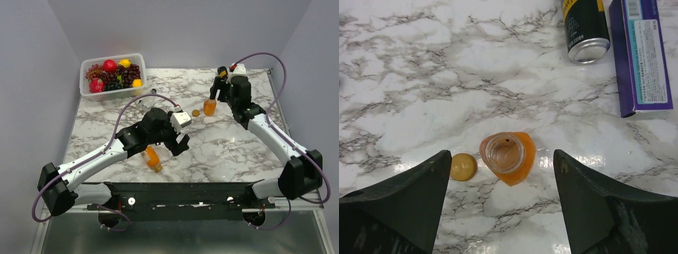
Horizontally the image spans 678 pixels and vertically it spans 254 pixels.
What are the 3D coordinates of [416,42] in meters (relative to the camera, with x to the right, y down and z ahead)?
(-0.159, -0.146, 0.351)

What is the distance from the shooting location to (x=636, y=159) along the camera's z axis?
28.7 centimetres

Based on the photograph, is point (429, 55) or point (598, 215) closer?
point (598, 215)

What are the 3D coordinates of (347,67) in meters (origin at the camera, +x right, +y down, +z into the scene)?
(-0.278, -0.104, 0.351)

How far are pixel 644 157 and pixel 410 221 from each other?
0.30 m

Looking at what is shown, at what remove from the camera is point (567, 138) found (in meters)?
0.30

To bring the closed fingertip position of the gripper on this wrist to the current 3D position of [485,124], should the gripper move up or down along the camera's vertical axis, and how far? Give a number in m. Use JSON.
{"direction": "up", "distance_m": 0.025}

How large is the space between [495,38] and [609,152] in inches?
9.83

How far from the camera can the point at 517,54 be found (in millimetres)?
332

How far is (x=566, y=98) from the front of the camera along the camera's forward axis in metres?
0.31

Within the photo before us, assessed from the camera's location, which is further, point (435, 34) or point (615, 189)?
point (435, 34)

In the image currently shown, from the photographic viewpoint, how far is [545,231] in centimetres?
27.8

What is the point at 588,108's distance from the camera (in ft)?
1.00

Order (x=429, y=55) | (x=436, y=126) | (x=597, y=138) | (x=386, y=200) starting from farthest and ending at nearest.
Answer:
(x=429, y=55)
(x=436, y=126)
(x=597, y=138)
(x=386, y=200)

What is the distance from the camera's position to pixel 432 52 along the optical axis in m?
0.34

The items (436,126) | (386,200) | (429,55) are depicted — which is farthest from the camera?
(429,55)

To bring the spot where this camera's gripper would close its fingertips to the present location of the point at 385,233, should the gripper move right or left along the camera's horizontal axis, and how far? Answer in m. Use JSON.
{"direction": "left", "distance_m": 0.037}

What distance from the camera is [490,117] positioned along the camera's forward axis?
0.31 m

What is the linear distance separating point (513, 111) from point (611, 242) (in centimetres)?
25.5

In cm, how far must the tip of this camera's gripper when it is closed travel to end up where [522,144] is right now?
5.2

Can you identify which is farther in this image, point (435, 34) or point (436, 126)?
point (435, 34)

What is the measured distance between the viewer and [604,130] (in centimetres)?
29.8

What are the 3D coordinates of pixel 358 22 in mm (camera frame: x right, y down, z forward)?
(-271, -188, 368)

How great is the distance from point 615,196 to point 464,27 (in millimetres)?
358

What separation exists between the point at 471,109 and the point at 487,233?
17.9cm

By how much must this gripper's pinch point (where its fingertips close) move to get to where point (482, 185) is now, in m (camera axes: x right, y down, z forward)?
(-0.033, 0.061, 0.147)

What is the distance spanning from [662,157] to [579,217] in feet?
0.85
